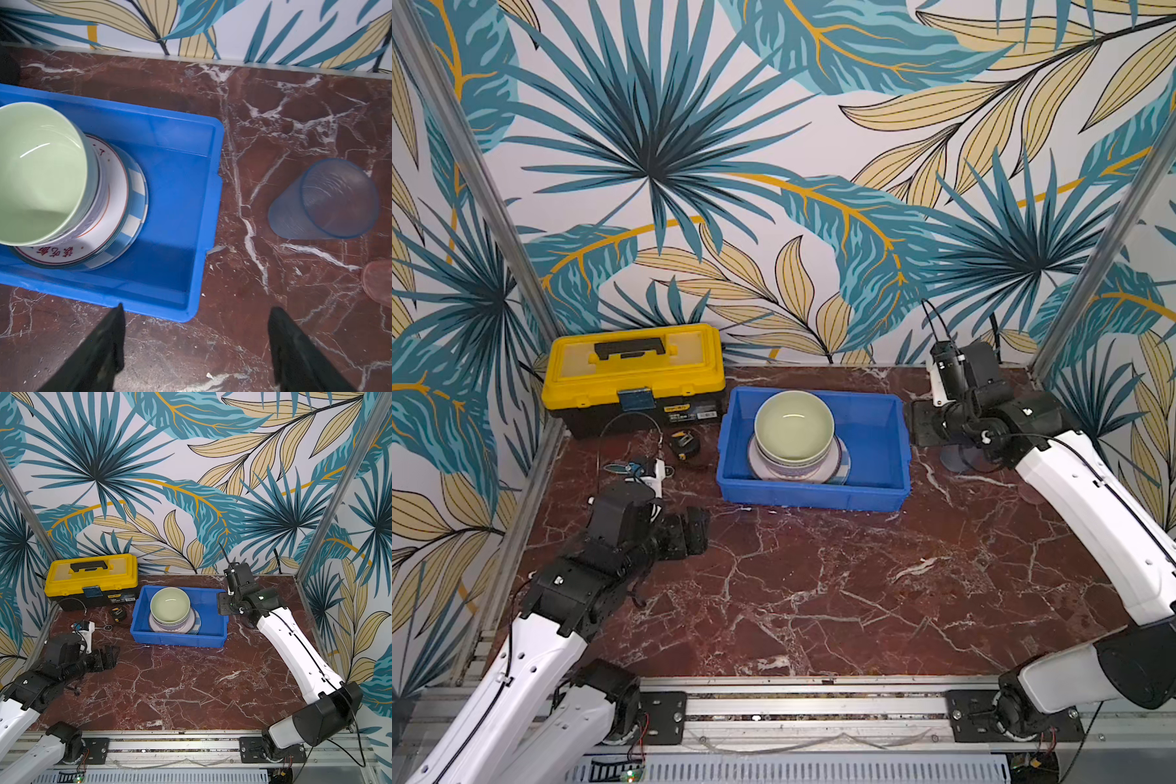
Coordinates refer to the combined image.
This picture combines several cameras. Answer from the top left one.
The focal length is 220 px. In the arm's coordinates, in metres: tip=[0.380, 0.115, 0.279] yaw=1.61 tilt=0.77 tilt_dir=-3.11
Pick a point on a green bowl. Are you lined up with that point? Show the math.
Green bowl: at (22, 174)
Where the gripper would land if lowered vertically: (192, 286)
Gap right in the image ≈ -0.233 m
Gap up in the image ≈ 0.135 m
Image right, in the arm's axes = (cos(yaw), sin(yaw)) = (cos(1.61), sin(1.61)) = (-0.039, 0.999)
Image up, in the arm's axes = (-sin(yaw), cos(yaw)) = (-0.999, -0.039)
Move = gap right × image right + gap up × image up = -0.233 × (-0.039, 0.999) + 0.135 × (-0.999, -0.039) = (-0.126, -0.238) m
Target = tip + move = (0.380, 0.115) + (-0.126, -0.238) = (0.254, -0.123) m
Length of the move = √((-0.126)² + (-0.238)²) = 0.269 m
Lined up (within 0.02 m)? 0.269 ≥ 0.02, so no
